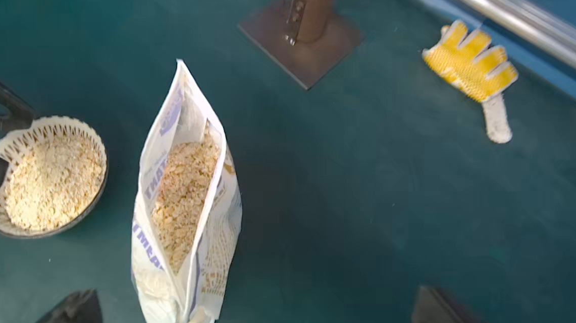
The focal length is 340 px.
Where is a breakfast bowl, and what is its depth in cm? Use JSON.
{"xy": [55, 122], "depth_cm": 36.4}
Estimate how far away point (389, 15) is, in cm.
58.8
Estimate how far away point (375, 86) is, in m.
0.508
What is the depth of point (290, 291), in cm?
36.1
